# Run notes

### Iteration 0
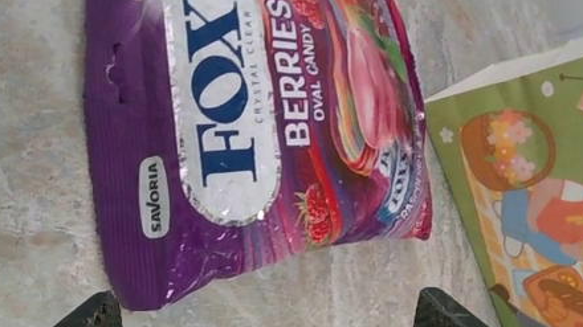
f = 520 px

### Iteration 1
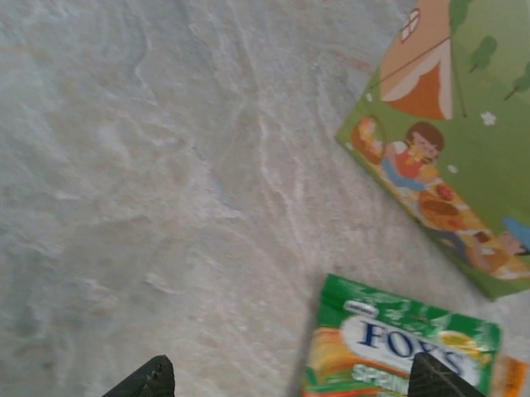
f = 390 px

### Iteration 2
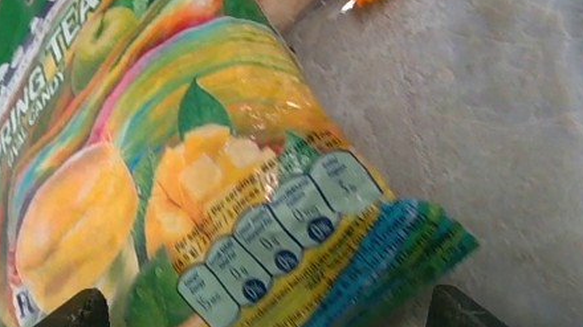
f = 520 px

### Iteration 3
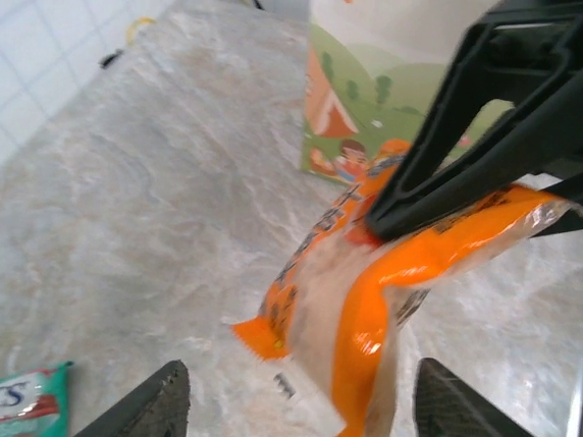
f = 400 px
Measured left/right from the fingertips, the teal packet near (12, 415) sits 24.9 cm left.
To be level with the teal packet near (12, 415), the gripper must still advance 16.5 cm.
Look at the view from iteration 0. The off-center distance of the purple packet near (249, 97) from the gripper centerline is 0.5 cm left.
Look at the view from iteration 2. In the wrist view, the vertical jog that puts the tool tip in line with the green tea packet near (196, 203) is 2.0 cm up.
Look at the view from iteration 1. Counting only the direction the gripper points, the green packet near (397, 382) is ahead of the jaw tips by 11.2 cm.
